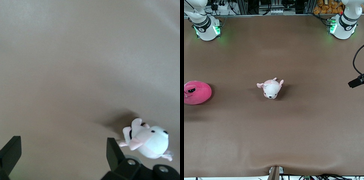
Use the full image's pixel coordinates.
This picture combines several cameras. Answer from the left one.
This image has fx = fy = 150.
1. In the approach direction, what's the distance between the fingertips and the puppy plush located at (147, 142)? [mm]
Roughly 288 millimetres.
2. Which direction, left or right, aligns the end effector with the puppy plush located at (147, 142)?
Should be right.
